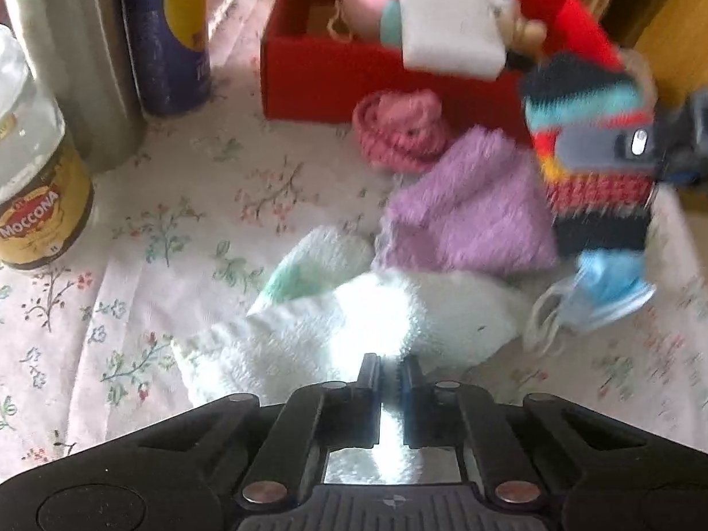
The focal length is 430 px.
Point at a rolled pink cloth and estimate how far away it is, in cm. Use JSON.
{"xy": [400, 129], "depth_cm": 23.6}
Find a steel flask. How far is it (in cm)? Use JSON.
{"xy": [67, 34], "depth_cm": 14.1}
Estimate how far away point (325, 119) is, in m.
0.28
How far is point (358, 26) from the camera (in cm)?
30.7
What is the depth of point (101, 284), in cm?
19.8
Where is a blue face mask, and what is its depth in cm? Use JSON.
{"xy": [607, 287], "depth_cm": 24.8}
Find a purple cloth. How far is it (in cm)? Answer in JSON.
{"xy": [463, 206], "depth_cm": 23.8}
